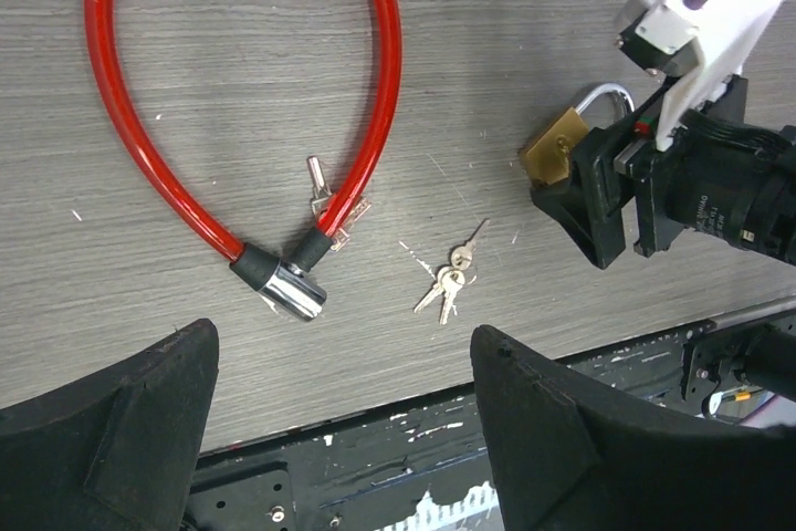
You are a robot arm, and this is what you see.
**Question:** To drag the key at (x=462, y=254) across to the brass padlock at (x=544, y=155), does it go up or down in the image?
**Answer:** Up.

**Question:** camera fixed. does the brass padlock at (x=544, y=155) move left or right to get centred horizontally?
**Answer:** Left.

**Question:** gripper close to the key at (x=462, y=254): should it move right or left to back off?
**Answer:** Left.

